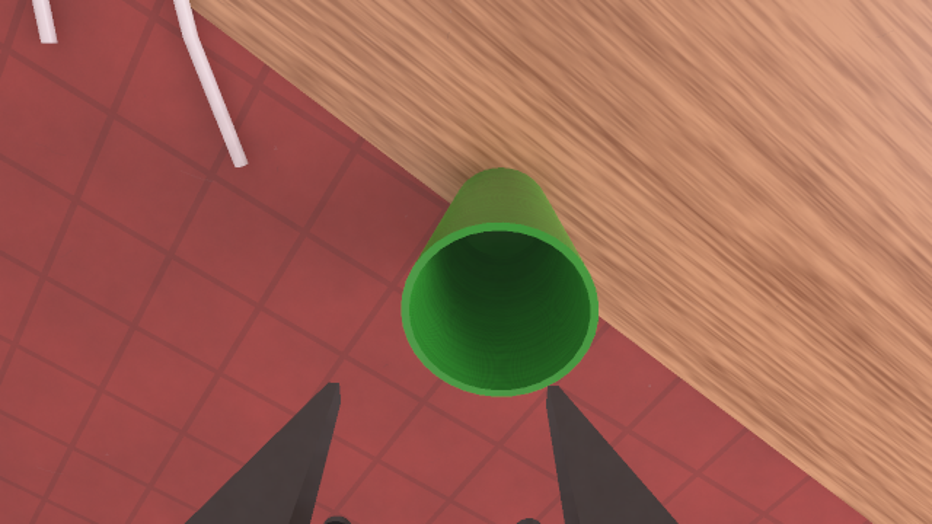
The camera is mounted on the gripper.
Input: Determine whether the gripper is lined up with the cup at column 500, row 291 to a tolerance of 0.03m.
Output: No
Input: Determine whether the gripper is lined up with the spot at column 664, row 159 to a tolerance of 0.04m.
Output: No
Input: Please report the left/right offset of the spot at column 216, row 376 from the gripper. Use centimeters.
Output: To be in line with the spot at column 216, row 376, the fingertips should slide 15cm to the left.
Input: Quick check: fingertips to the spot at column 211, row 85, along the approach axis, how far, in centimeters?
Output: Along where the gripper points, the separation between its tips and the spot at column 211, row 85 is 17cm.
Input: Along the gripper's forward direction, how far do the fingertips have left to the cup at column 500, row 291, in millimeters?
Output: The along-axis distance from the fingertips to the cup at column 500, row 291 works out to 128mm.
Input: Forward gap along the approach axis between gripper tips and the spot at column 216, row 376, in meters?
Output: The approach depth from the fingertips to the spot at column 216, row 376 is about 0.18m.
